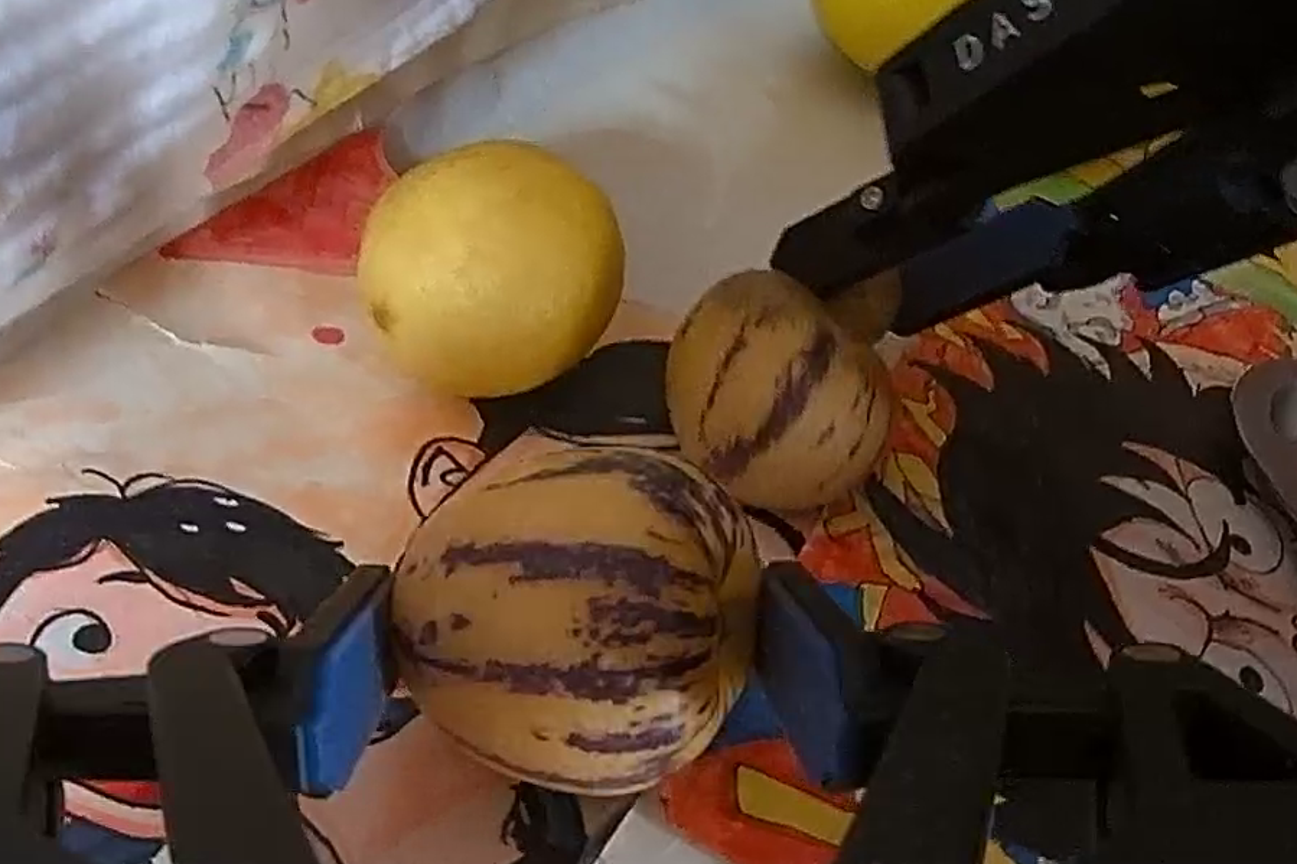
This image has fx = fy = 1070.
Operator: Which is safer from a crop that removes the bottom part of the photo, the striped melon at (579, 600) or the yellow lemon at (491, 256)?
Robot: the yellow lemon
Operator: If the photo were read like a map with north at the top, which of the yellow lemon or the striped melon would be further north?
Robot: the yellow lemon
Operator: Suppose the striped melon and the yellow lemon were shifted, keeping their distances from the camera, so it looked straight through both. Which would be in front, the striped melon or the yellow lemon?
Robot: the striped melon
